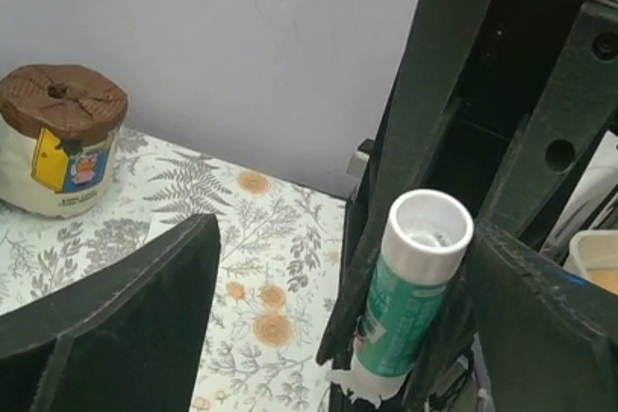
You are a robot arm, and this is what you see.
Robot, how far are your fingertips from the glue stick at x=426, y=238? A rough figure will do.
2 centimetres
